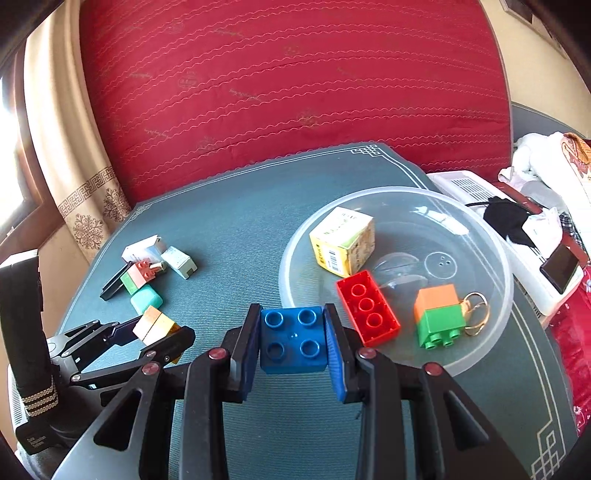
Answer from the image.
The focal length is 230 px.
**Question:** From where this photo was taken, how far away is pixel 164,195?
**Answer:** about 59.9cm

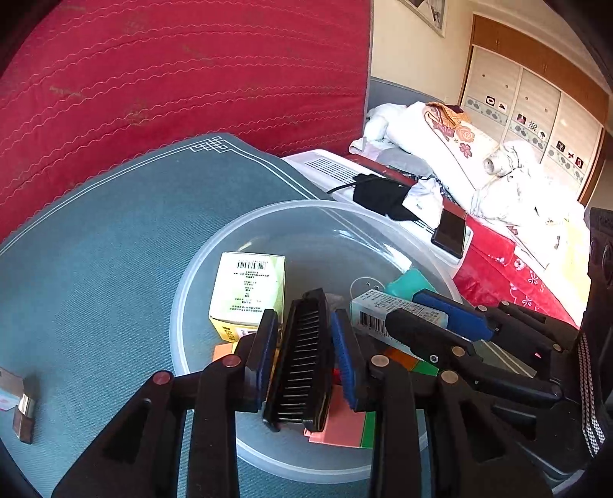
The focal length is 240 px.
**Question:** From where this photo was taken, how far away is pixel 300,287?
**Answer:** about 19.5cm

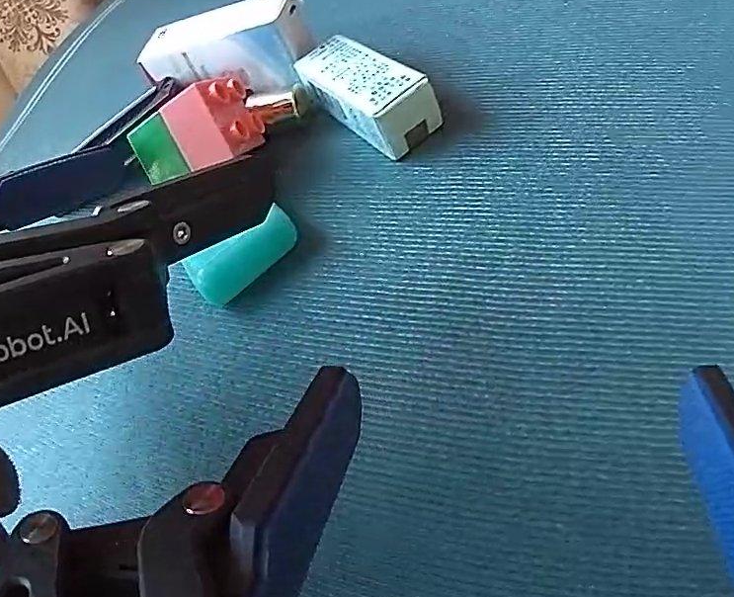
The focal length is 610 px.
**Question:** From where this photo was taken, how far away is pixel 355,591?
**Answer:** about 13.8cm

